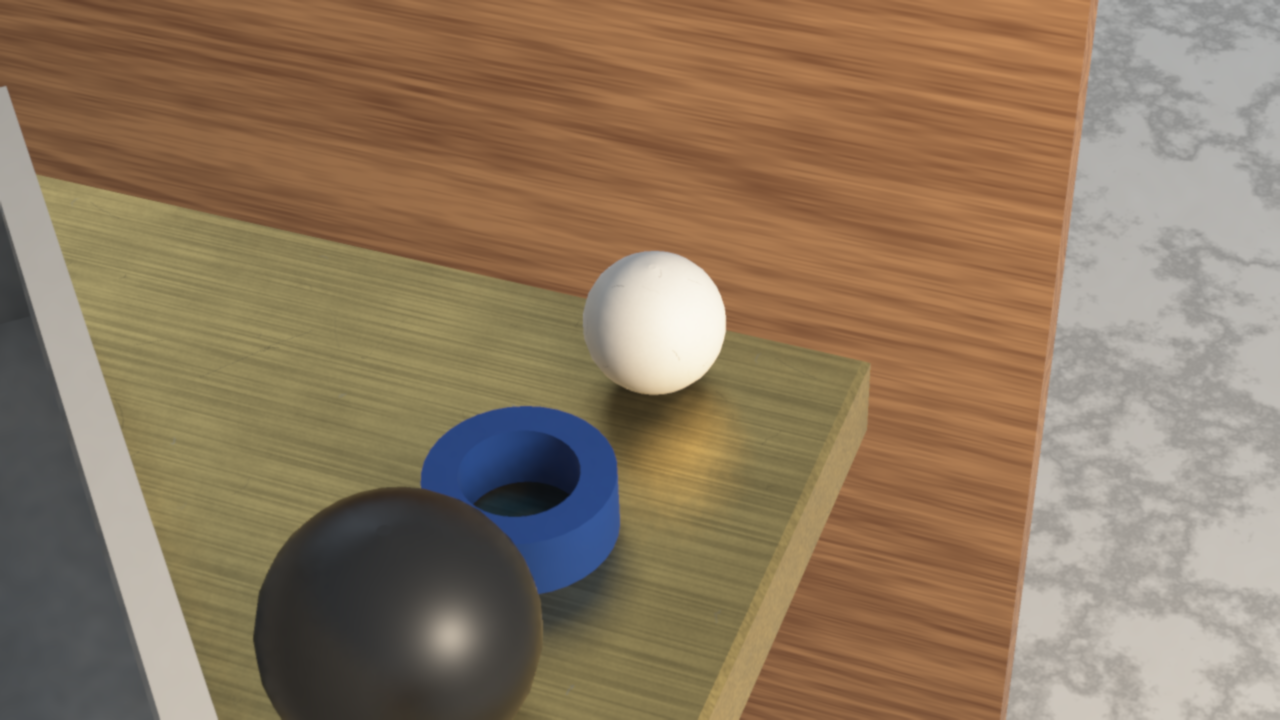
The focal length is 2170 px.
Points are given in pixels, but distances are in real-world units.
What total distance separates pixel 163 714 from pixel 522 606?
0.296 ft

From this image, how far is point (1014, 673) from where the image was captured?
135.8 centimetres

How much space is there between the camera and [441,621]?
47.4cm

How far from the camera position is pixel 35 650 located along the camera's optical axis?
543 mm

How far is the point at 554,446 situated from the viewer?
57.5 cm

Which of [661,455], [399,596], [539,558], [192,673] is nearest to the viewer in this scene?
[192,673]

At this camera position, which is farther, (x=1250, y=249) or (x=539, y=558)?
(x=1250, y=249)

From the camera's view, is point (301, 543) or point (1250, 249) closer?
point (301, 543)

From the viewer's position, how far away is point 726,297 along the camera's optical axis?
992 mm

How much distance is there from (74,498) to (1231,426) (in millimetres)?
1093

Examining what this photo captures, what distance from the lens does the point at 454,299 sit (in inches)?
25.44

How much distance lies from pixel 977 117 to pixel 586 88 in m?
0.174

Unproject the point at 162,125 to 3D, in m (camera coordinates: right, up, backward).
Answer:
(-0.232, 0.114, -1.055)

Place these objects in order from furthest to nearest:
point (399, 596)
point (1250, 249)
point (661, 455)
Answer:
point (1250, 249) → point (661, 455) → point (399, 596)

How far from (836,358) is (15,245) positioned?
22.8 cm

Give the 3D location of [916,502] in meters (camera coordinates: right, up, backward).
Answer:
(0.131, -0.068, -1.032)

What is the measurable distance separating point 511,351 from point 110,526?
17.7 cm

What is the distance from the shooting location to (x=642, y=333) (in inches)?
23.04

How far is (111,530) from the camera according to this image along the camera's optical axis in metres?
0.473

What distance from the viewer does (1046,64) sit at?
851 mm

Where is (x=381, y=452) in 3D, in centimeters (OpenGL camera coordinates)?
(-7.1, -2.5, -59.8)

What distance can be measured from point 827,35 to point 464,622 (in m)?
0.460

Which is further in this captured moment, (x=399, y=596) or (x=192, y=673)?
(x=399, y=596)
